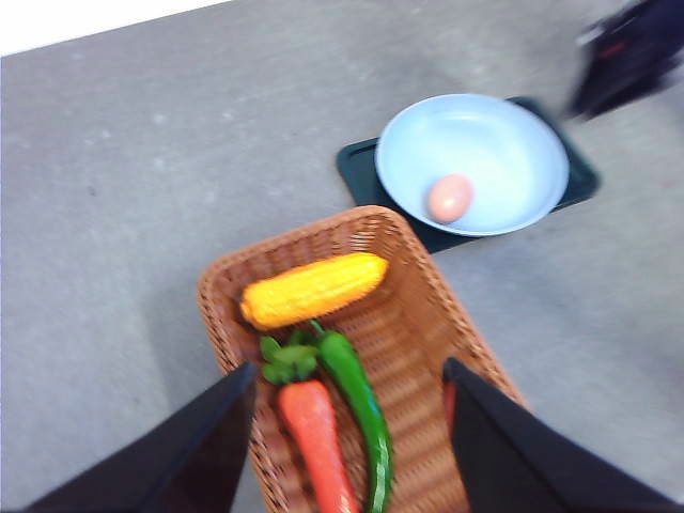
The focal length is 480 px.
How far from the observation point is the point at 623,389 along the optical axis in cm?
44.0

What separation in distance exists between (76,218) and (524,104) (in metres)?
0.55

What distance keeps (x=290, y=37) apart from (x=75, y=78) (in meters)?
0.29

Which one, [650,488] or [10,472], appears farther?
[10,472]

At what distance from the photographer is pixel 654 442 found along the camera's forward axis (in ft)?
1.37

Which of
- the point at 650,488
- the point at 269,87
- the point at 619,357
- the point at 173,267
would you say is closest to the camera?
the point at 650,488

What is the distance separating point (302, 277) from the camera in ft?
1.39

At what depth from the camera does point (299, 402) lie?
37.7 cm

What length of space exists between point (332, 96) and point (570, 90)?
31.4cm

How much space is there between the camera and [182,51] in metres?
0.68

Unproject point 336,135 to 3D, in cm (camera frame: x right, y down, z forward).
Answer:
(-2.4, -14.9, 59.9)

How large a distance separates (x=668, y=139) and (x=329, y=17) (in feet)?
1.60

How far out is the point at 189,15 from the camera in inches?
28.30

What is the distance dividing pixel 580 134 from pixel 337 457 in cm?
48.5

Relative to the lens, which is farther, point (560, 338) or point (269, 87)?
point (269, 87)

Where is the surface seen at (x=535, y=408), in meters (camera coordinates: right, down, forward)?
(0.159, 0.135, 0.429)

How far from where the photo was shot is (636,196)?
55.6 cm

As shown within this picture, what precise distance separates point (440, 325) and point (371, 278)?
76 mm

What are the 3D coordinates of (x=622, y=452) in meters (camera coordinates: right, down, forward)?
(0.225, 0.166, 0.412)

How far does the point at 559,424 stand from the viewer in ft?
1.39

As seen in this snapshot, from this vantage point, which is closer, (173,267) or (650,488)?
(650,488)

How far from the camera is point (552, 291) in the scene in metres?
0.49

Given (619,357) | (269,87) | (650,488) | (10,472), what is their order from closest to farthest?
(650,488), (10,472), (619,357), (269,87)
